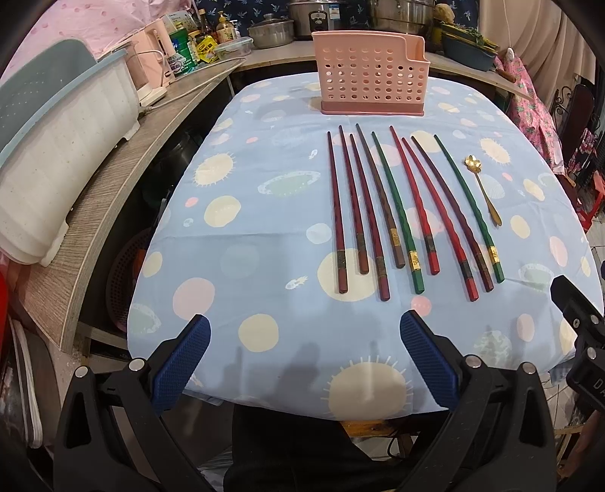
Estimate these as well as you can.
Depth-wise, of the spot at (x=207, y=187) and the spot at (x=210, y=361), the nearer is the spot at (x=210, y=361).
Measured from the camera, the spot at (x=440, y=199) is 22.5 centimeters away.
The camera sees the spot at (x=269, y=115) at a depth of 37.1 centimeters.
